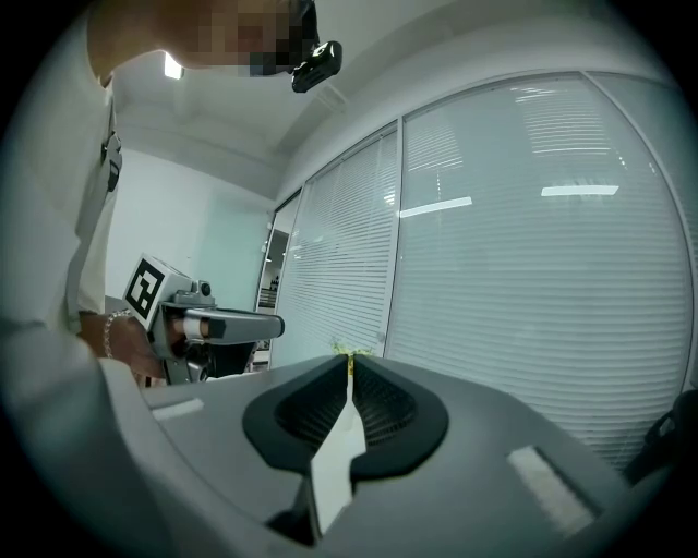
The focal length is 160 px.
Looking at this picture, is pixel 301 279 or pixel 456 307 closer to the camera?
pixel 456 307

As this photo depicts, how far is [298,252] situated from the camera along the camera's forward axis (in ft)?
4.212

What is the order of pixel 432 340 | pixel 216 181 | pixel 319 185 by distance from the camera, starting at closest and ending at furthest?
pixel 432 340
pixel 319 185
pixel 216 181

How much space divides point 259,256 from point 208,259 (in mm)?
637

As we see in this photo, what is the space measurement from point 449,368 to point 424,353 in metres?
0.093

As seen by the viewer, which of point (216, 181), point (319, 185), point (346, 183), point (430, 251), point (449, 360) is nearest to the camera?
point (449, 360)

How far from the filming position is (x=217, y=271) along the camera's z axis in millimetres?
1698

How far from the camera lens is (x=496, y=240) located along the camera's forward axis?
388 millimetres

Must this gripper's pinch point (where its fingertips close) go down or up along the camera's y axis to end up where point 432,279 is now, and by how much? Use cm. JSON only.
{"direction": "up", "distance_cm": 3.5}

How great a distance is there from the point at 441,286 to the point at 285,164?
9.209 feet

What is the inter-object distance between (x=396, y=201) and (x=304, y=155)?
179.8 cm

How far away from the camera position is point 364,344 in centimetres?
64.2

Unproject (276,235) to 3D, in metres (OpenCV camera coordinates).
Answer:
(-1.200, -0.622, 2.520)

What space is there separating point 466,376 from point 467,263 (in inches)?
13.36

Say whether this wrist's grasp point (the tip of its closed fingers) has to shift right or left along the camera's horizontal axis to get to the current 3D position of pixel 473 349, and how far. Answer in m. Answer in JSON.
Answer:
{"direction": "right", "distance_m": 0.358}

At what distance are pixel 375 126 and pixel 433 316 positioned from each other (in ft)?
4.021

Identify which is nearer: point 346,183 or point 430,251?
point 430,251

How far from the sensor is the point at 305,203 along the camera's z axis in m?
1.434

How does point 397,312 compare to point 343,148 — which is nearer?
point 397,312

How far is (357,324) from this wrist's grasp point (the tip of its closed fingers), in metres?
0.617

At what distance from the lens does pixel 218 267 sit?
67.25 inches

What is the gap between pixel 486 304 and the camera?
382 mm

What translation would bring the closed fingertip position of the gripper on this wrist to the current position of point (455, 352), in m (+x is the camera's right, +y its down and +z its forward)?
(0.319, 0.181, 0.308)

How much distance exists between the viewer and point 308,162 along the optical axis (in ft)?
5.283

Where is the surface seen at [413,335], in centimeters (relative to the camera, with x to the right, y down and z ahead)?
(21.7, 20.9, 52.2)

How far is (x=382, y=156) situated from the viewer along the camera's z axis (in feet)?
2.756

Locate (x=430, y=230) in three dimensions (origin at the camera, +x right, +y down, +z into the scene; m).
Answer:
(0.292, -0.159, 0.556)
